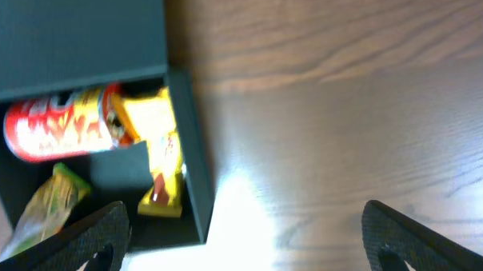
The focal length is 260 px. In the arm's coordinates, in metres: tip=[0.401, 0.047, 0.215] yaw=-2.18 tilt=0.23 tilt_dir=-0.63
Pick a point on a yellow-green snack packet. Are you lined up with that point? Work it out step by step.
Yellow-green snack packet: at (57, 195)
Going straight down, the gripper lands at: (241, 117)
Gap right in the picture ≈ -0.208 m
Gap up in the picture ≈ -0.083 m
Picture right, in the arm's axes = (cos(yaw), sin(yaw)) = (cos(-2.18), sin(-2.18)) = (-0.572, -0.820)
Picture up, in the arm's axes = (-sin(yaw), cos(yaw)) = (0.820, -0.572)
Move = gap right × picture right + gap up × picture up = -0.208 × (-0.572, -0.820) + (-0.083) × (0.820, -0.572) = (0.051, 0.218) m
New position = tip + move = (0.401, 0.047) + (0.051, 0.218) = (0.452, 0.265) m
Length of the move = √(0.051² + 0.218²) = 0.224 m
Lined up (within 0.02 m)? 0.224 ≥ 0.02, so no
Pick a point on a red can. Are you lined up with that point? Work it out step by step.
Red can: at (56, 126)
Going straight down, the gripper lands at: (241, 117)
Gap right in the picture ≈ -0.178 m
Gap up in the picture ≈ 0.002 m
Picture right, in the arm's axes = (cos(yaw), sin(yaw)) = (cos(-2.18), sin(-2.18)) = (-0.572, -0.820)
Picture up, in the arm's axes = (-sin(yaw), cos(yaw)) = (0.820, -0.572)
Move = gap right × picture right + gap up × picture up = -0.178 × (-0.572, -0.820) + 0.002 × (0.820, -0.572) = (0.103, 0.145) m
New position = tip + move = (0.401, 0.047) + (0.103, 0.145) = (0.504, 0.192) m
Length of the move = √(0.103² + 0.145²) = 0.178 m
Lined up (within 0.02 m)? 0.178 ≥ 0.02, so no
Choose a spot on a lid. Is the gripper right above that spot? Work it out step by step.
Lid: at (77, 36)
Going straight down, the gripper lands at: (241, 117)
Gap right in the picture ≈ -0.151 m
Gap up in the picture ≈ 0.086 m
Picture right, in the arm's axes = (cos(yaw), sin(yaw)) = (cos(-2.18), sin(-2.18)) = (-0.572, -0.820)
Picture up, in the arm's axes = (-sin(yaw), cos(yaw)) = (0.820, -0.572)
Move = gap right × picture right + gap up × picture up = -0.151 × (-0.572, -0.820) + 0.086 × (0.820, -0.572) = (0.157, 0.075) m
New position = tip + move = (0.401, 0.047) + (0.157, 0.075) = (0.558, 0.122) m
Length of the move = √(0.157² + 0.075²) = 0.174 m
Lined up (within 0.02 m)? 0.174 ≥ 0.02, so no
